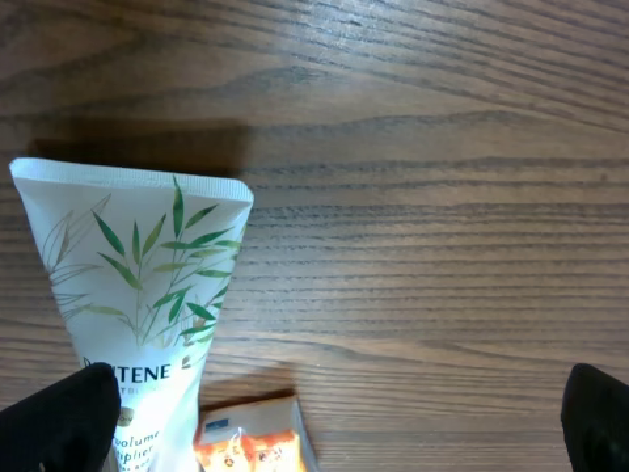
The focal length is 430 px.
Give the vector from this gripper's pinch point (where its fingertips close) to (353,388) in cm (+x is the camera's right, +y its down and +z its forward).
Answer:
(1.8, 4.9, 13.5)

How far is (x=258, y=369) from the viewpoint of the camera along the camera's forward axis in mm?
215

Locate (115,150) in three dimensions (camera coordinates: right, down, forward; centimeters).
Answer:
(-7.0, -3.0, 15.4)

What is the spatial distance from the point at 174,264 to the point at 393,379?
0.467 feet

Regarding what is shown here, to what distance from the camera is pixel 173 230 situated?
0.474ft

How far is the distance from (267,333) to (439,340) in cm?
9.0

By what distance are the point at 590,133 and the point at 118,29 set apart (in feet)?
0.595

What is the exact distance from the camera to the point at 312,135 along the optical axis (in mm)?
159

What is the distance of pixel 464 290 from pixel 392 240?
0.050 meters

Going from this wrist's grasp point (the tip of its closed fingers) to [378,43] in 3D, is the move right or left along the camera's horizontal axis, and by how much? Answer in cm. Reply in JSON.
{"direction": "right", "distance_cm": 1.9}

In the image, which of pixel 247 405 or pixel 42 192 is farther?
pixel 247 405

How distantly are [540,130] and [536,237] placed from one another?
0.053 meters

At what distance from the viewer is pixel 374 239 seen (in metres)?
0.185

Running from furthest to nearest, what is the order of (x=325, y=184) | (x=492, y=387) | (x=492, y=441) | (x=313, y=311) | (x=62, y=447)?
(x=492, y=441) > (x=492, y=387) > (x=313, y=311) > (x=325, y=184) > (x=62, y=447)

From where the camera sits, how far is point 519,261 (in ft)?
0.658

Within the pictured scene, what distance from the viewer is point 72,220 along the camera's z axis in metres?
0.142

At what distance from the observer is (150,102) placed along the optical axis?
0.147m

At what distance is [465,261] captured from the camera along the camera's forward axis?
19.7 cm

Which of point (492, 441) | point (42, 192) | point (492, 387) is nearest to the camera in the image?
point (42, 192)

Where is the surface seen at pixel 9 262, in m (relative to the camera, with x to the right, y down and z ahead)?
(-0.119, 0.011, 0.171)

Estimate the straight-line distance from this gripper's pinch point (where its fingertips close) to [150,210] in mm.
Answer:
86

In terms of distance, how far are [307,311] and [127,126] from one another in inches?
4.25

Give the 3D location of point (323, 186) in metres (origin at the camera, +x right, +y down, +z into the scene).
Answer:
(0.004, -0.020, 0.170)

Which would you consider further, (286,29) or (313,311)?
(313,311)

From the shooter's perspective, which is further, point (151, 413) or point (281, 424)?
point (281, 424)

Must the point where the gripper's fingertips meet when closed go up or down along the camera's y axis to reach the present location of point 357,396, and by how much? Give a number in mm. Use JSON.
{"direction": "down", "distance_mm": 55}

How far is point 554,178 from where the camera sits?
7.09 inches
